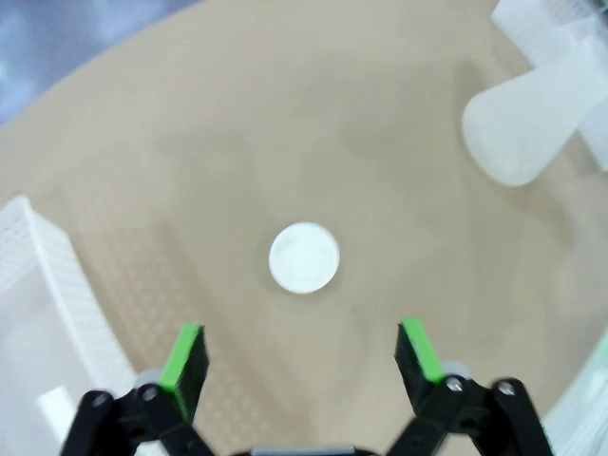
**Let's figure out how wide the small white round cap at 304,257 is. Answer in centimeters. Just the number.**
5

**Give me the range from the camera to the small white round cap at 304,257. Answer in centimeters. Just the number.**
26

